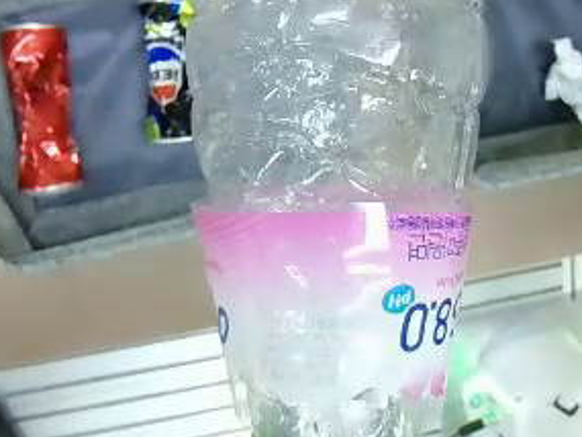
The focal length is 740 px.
Q1. how far away is point x=360, y=156 from the camera in this shot
A1. ~108 mm.

Q2. how far away is point x=88, y=27 from the camera in this shot
A2. ~555 mm.

Q3. how far away is point x=409, y=35 from the camera in this shot
A3. ~108 mm.

Q4. how far away is point x=333, y=415 from the camera in this shot
A4. ~114 mm.

Q5. how far away is point x=250, y=160 from the camera in this shot
A5. ~112 mm.

Q6. how far away is point x=534, y=401 from the camera in this shot
A6. ~749 mm.

Q7. What depth does the camera see point x=1, y=431 at?
A7. ~713 mm.

